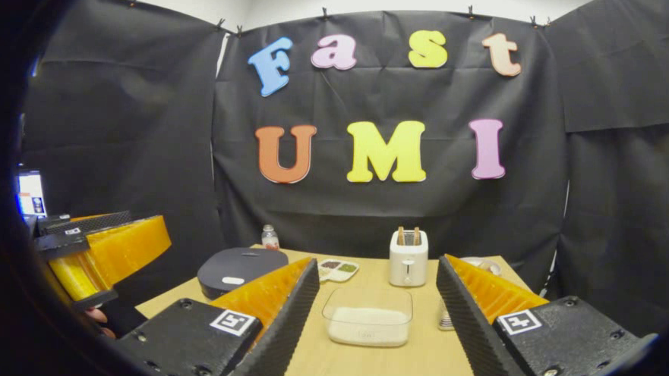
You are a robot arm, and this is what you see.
the spot at pixel (398, 87)/the spot at pixel (266, 267) farther from lens:
spot at pixel (398, 87)
depth at the spot at pixel (249, 183) (centimetres):
120.3
sensor-to-spot at pixel (395, 188) distance (centimetres):
109.0
the spot at pixel (559, 291) depth value (centimetres):
74.6
depth to the spot at pixel (359, 136) (centimetres):
111.7
